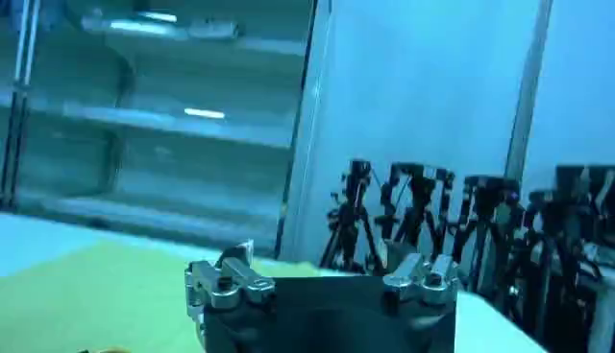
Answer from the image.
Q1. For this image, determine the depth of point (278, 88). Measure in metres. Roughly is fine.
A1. Roughly 1.53 m.

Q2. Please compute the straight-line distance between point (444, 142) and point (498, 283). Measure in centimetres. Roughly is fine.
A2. Roughly 78 cm.

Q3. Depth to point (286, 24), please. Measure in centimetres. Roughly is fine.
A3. I'd estimate 151 cm.

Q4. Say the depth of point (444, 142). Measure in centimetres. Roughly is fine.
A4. Somewhere near 166 cm.

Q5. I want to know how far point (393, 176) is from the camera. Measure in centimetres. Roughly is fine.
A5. The camera is 123 cm from point (393, 176).

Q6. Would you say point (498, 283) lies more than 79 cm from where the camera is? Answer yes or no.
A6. yes

